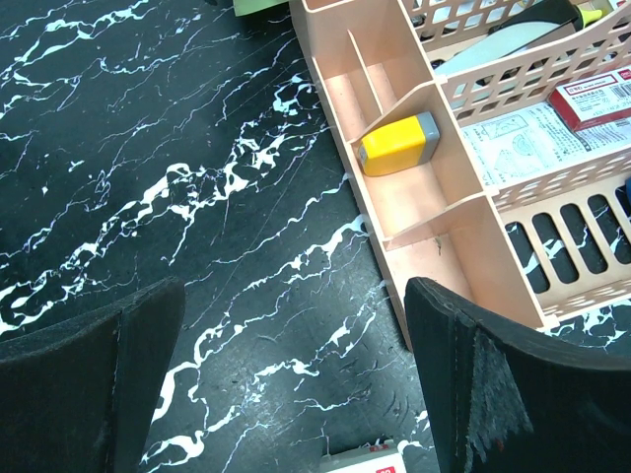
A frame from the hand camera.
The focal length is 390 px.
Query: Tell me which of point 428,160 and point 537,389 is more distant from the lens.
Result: point 428,160
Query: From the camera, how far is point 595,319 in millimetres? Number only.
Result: 288
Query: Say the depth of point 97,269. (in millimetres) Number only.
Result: 324
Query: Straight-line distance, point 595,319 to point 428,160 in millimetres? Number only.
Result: 174
